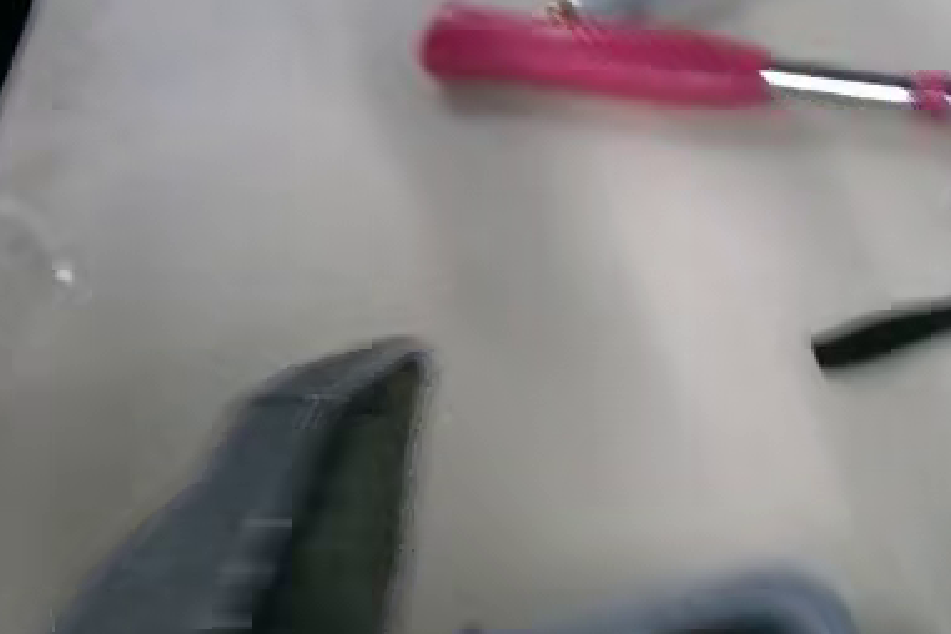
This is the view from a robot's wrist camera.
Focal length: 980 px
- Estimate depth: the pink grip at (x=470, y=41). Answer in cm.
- 27.1cm
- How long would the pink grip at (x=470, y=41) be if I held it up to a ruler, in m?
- 0.094m
